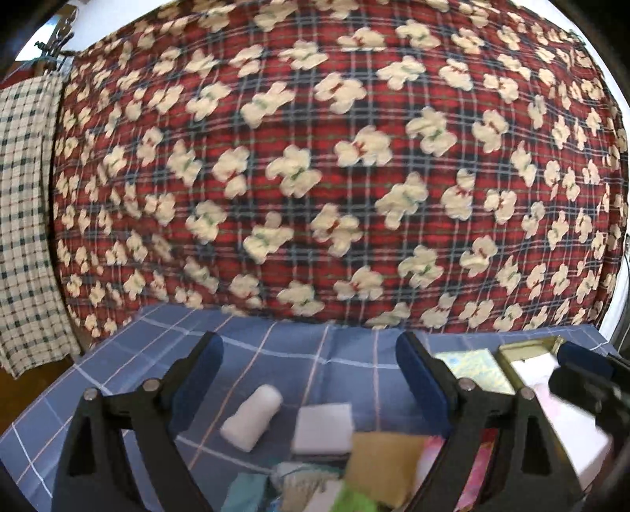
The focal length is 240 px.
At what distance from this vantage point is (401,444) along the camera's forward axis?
0.436 ft

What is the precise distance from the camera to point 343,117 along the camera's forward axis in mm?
278

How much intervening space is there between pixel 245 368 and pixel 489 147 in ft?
1.600

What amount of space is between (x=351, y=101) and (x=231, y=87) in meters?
0.190

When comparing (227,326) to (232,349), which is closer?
(232,349)

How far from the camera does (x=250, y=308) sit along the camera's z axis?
0.427 meters

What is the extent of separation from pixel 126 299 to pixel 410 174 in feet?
2.205

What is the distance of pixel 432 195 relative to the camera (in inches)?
11.75

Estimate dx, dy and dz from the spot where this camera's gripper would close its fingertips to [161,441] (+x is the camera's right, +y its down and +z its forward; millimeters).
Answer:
(-40, 12, -87)

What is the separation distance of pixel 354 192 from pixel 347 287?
0.477ft

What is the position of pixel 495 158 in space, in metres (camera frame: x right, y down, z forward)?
(0.292, -0.173, 0.259)

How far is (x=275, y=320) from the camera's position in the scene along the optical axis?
0.421 metres

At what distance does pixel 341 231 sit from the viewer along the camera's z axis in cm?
33.7

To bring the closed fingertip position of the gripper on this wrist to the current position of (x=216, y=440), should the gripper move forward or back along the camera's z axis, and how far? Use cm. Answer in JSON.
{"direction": "forward", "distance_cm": 5.9}

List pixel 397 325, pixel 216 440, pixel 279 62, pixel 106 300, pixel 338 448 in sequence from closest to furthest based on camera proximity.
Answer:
pixel 338 448 < pixel 216 440 < pixel 279 62 < pixel 397 325 < pixel 106 300

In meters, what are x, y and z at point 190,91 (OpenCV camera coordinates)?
(-0.201, -0.304, 0.291)

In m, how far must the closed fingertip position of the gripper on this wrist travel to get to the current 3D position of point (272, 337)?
0.260

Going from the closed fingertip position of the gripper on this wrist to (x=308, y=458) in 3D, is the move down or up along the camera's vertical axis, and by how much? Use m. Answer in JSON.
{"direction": "down", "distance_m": 0.143}

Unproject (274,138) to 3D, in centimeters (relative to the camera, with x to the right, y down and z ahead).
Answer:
(-4.7, -18.4, 30.0)

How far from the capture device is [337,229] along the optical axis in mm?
336

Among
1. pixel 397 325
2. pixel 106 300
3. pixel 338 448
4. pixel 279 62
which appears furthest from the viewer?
pixel 106 300

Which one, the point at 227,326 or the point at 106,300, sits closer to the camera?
the point at 227,326

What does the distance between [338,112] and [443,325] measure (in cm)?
39.9

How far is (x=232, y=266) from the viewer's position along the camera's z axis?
0.387 meters

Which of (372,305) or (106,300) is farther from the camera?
(106,300)

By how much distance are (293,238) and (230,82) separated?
28.1 centimetres

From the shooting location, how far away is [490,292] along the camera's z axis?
350mm
